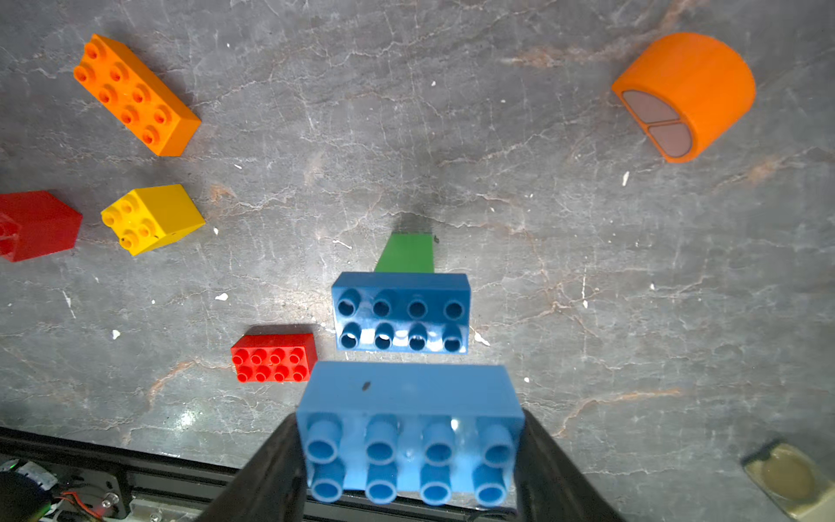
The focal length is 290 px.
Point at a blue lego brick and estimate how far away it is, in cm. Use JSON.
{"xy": [419, 428], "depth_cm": 8.0}
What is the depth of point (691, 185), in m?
0.199
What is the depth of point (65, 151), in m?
0.219
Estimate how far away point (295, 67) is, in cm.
19.3
